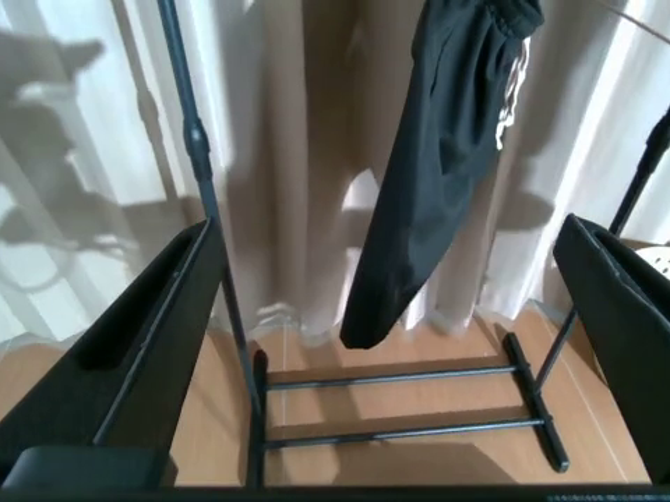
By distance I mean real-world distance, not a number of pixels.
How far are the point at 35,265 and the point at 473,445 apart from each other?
120.7cm

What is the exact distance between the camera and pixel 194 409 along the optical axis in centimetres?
122.9

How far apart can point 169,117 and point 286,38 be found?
313mm

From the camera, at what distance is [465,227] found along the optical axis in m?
1.156

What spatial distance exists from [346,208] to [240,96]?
1.185 ft

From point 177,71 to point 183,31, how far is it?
29.8cm

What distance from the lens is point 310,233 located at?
44.53 inches

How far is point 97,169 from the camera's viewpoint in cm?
101.0

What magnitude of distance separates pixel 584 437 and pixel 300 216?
934mm

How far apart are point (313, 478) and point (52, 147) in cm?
93.7

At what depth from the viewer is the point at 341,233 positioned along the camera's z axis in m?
1.163

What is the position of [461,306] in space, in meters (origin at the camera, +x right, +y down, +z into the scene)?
(0.378, 0.164, 1.340)

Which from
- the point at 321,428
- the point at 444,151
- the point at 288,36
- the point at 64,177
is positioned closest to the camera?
the point at 444,151

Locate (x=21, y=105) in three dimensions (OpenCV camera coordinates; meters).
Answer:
(-0.602, -0.281, 0.899)

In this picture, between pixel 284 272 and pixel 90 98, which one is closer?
pixel 90 98

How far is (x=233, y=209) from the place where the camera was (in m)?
1.095

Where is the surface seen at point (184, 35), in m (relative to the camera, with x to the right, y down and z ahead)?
(-0.266, -0.385, 0.820)

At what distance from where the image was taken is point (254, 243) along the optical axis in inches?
46.62

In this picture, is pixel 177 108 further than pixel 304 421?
No

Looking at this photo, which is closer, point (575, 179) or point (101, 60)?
point (101, 60)

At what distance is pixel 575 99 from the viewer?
936mm

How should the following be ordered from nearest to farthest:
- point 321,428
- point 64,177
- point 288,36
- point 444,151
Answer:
1. point 444,151
2. point 288,36
3. point 64,177
4. point 321,428

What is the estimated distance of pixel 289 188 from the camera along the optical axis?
1.065 m
